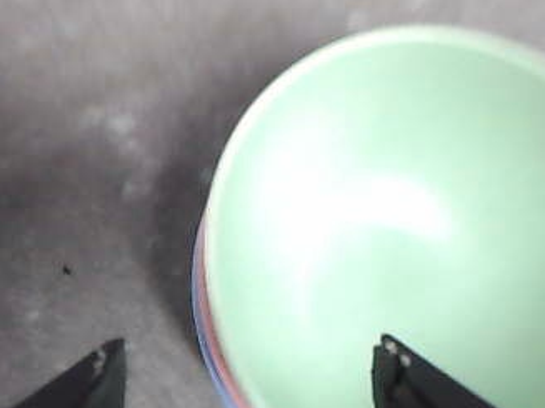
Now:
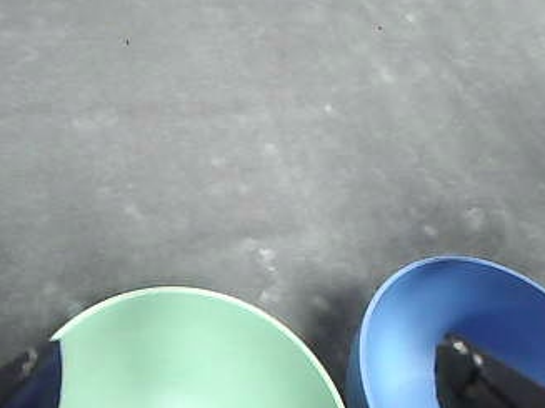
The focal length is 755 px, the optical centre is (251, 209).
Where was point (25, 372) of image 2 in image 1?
on the gripper
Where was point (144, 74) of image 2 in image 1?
out of view
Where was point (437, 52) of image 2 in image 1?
out of view
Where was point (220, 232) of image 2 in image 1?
[49, 105]
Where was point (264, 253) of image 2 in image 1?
[118, 122]
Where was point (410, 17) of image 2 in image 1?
out of view
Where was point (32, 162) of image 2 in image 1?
out of view
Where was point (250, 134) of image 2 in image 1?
out of view
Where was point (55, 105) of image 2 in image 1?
out of view
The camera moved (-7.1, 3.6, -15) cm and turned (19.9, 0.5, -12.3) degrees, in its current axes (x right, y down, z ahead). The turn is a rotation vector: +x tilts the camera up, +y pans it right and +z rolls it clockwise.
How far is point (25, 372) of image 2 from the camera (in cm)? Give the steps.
Same point in image 1: it moves with the camera, so can't triangulate
Estimated depth ≈ 11.4 cm
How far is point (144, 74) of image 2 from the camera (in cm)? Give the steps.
Same point in image 1: out of view, so can't triangulate
Estimated depth ≈ 53.9 cm
